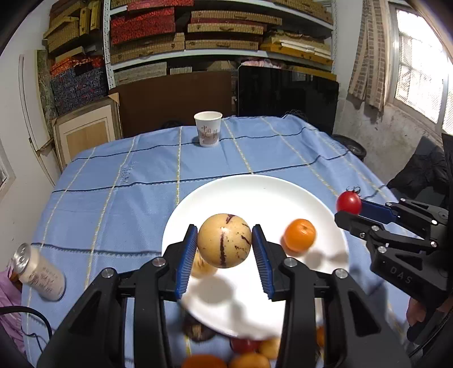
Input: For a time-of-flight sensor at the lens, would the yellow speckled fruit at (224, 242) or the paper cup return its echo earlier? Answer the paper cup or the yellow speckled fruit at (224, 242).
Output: the yellow speckled fruit
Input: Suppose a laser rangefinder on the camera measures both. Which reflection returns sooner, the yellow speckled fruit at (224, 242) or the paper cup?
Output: the yellow speckled fruit
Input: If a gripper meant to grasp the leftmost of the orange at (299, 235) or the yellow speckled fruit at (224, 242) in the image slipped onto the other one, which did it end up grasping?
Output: the orange
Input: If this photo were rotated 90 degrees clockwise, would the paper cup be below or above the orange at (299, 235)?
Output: above
